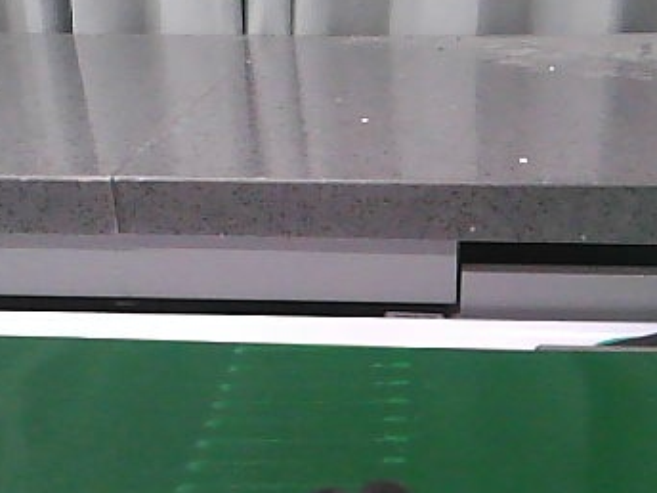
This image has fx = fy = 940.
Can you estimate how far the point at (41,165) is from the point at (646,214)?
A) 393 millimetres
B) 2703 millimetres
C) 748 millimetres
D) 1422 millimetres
A
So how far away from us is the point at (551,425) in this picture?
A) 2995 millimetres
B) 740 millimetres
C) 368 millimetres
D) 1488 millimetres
C
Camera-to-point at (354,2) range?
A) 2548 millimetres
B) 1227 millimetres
B
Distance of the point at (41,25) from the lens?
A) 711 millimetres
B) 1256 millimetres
B
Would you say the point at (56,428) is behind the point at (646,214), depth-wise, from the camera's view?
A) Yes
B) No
B
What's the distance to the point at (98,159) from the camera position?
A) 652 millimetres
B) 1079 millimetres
A
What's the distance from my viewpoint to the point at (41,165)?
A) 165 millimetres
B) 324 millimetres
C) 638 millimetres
C
